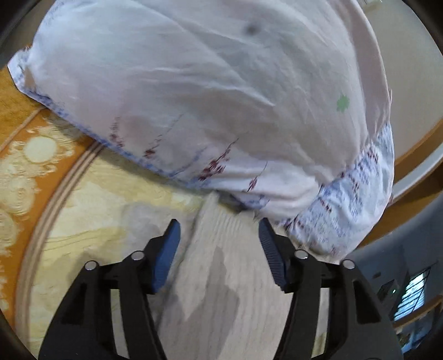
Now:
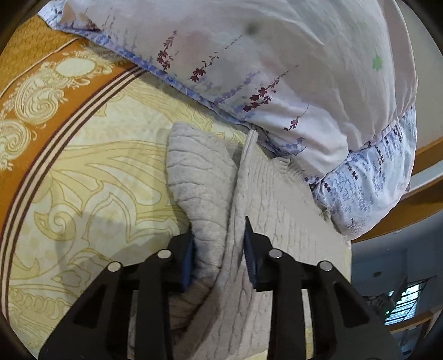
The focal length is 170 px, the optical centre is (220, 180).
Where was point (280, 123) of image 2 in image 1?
[238, 186]
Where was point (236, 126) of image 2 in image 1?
[197, 191]
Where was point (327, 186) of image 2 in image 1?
[300, 224]
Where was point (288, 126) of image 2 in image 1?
[247, 188]
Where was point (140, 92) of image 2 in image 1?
[100, 174]
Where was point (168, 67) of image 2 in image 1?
[122, 146]
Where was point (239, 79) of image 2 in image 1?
[187, 158]
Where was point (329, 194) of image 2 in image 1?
[303, 231]
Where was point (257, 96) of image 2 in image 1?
[209, 169]
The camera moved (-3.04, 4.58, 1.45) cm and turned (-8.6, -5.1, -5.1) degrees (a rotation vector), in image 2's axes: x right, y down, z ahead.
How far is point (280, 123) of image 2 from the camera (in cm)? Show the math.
Match in image 1: (238, 186)
Lens distortion: too large to triangulate
Depth ≈ 17.9 cm
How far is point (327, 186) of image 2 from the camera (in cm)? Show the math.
Match in image 1: (300, 224)
Lens distortion: too large to triangulate
Depth ≈ 28.9 cm
